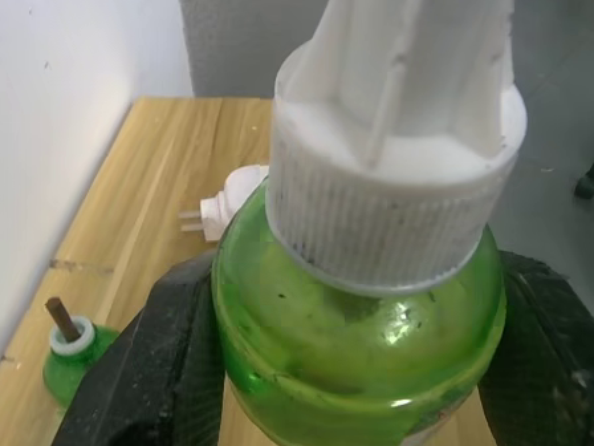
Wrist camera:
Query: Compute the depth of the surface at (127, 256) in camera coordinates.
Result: 35.3 centimetres, roughly.
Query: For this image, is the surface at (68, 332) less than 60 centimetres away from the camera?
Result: yes
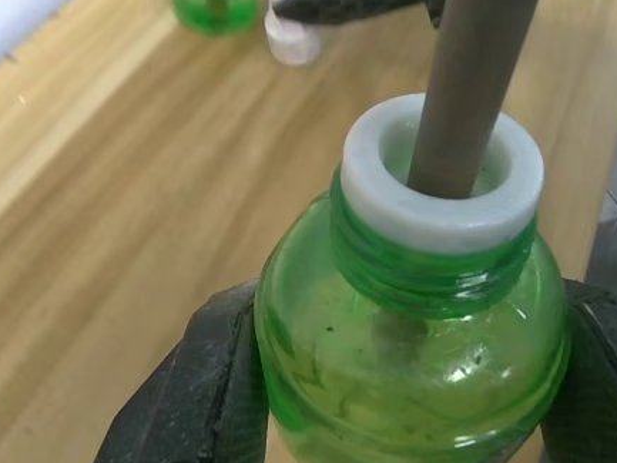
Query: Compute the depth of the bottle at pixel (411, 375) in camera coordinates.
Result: 6.5 centimetres, roughly.
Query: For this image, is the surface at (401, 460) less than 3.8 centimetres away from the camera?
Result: no
